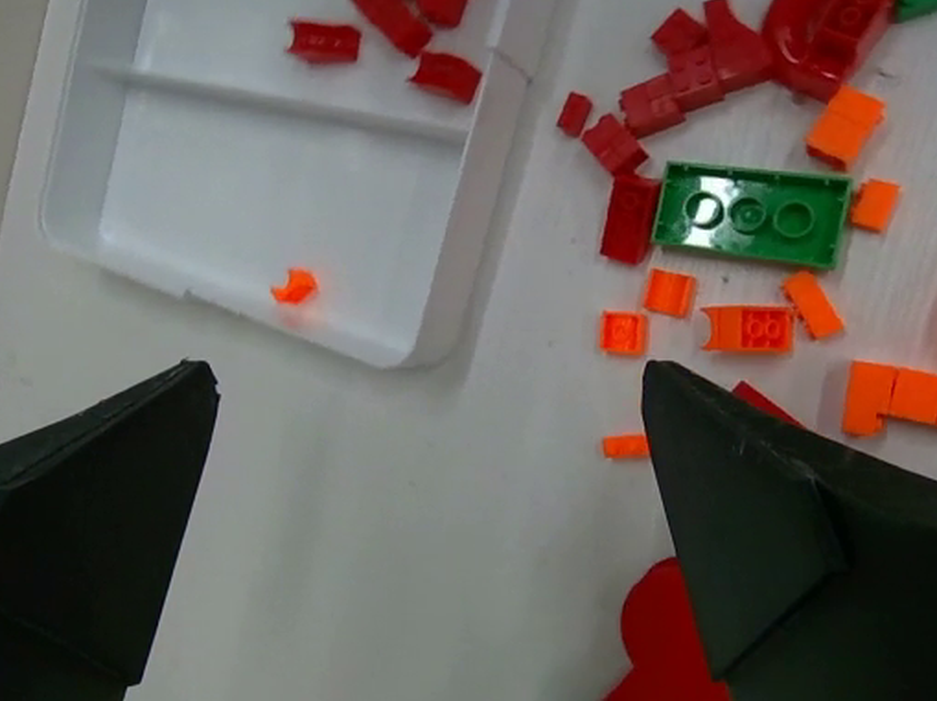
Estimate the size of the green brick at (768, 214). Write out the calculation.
True size ≈ 6.3 cm
Edge pixels: (662, 199), (844, 225)
Size in pixels = sqrt((844 - 662)^2 + (225 - 199)^2) = 184 px
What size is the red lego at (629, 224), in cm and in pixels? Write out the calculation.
True size ≈ 3.3 cm
Edge pixels: (622, 261), (639, 176)
Size in pixels = sqrt((639 - 622)^2 + (261 - 176)^2) = 87 px
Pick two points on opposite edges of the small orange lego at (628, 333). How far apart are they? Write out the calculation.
True size ≈ 1.8 cm
Edge pixels: (601, 333), (647, 333)
Size in pixels = 647 - 601 = 46 px
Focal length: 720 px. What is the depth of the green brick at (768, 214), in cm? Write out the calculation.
Depth = focal length * true size / size in pixels = 720 * 6.3 / 184 = 24.7 cm
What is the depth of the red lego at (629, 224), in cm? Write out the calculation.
Depth = focal length * true size / size in pixels = 720 * 3.3 / 87 = 27.3 cm
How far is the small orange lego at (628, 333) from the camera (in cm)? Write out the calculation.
Depth = focal length * true size / size in pixels = 720 * 1.8 / 46 = 28.2 cm
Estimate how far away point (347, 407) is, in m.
0.349
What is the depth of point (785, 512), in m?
0.086
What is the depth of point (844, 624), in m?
0.074
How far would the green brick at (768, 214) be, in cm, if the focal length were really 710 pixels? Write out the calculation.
Depth = focal length * true size / size in pixels = 710 * 6.3 / 184 = 24.3 cm
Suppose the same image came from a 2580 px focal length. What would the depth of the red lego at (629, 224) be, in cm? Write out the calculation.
Depth = focal length * true size / size in pixels = 2580 * 3.3 / 87 = 97.9 cm
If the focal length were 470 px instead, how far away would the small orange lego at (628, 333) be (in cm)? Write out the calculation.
Depth = focal length * true size / size in pixels = 470 * 1.8 / 46 = 18.4 cm
